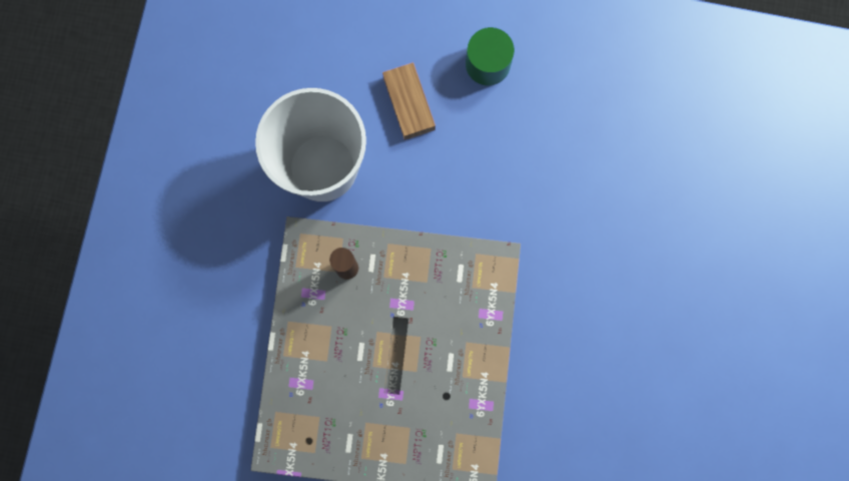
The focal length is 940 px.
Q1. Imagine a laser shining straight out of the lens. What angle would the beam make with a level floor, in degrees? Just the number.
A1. 81

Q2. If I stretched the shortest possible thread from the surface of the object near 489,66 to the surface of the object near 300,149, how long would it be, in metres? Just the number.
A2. 0.114

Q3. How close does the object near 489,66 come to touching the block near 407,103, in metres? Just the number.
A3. 0.043

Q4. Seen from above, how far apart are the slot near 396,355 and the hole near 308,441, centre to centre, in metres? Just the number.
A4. 0.097

